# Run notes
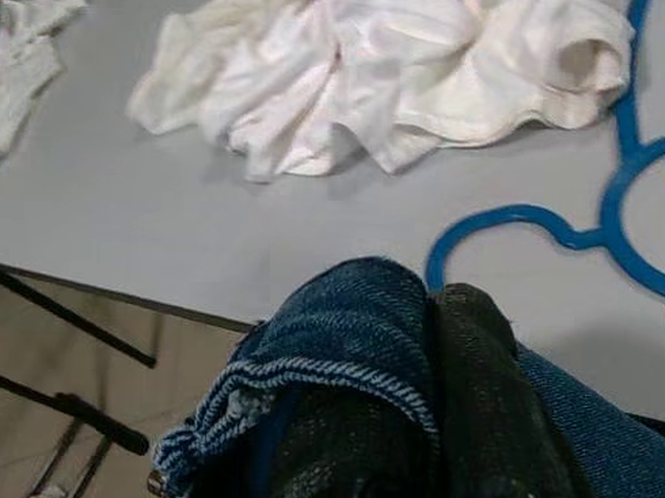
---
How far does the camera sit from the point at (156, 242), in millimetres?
356

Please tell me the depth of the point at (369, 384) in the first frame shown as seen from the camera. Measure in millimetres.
59

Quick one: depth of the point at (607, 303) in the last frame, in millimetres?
188

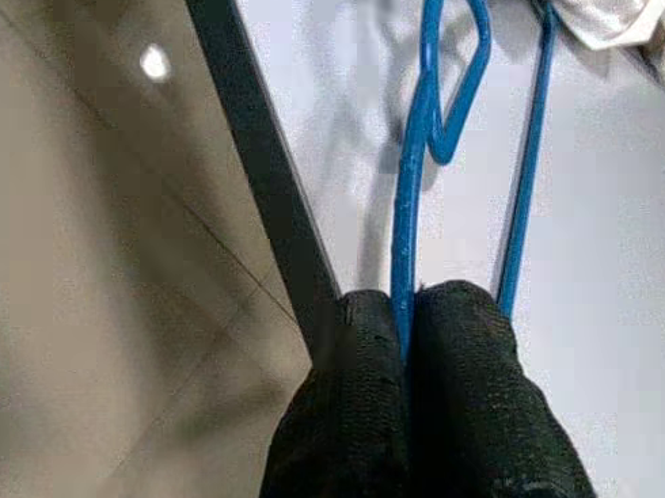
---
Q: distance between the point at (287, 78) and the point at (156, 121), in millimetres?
861

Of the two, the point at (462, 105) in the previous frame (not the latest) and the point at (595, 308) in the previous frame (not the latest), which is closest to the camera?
point at (595, 308) in the previous frame (not the latest)

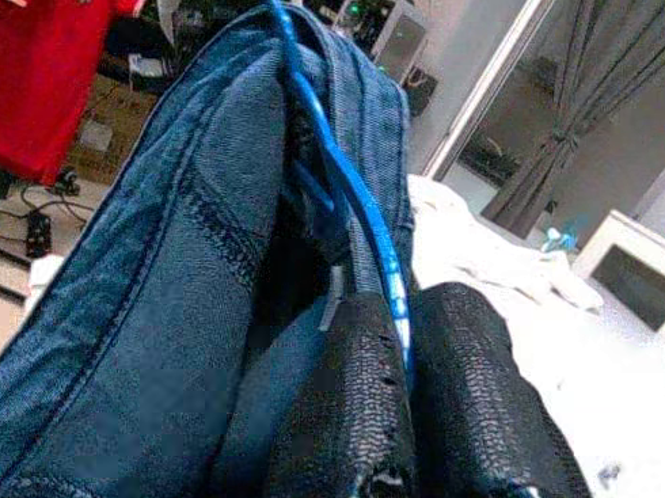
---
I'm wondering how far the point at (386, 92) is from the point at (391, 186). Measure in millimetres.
31

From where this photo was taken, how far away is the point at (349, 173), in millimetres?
118

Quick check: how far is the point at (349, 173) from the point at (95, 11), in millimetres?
1138

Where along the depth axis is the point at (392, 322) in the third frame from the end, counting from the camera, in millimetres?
70

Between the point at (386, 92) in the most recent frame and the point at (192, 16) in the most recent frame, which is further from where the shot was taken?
point at (192, 16) in the most recent frame

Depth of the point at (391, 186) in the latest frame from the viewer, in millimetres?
146

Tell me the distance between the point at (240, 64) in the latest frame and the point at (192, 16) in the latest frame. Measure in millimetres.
77

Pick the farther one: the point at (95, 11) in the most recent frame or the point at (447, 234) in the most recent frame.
point at (95, 11) in the most recent frame

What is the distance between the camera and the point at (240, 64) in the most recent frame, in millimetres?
161

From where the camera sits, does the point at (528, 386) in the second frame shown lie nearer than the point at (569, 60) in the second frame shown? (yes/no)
yes

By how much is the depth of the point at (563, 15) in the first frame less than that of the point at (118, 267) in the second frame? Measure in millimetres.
580

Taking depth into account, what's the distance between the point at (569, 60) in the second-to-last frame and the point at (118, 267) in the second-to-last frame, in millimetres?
723

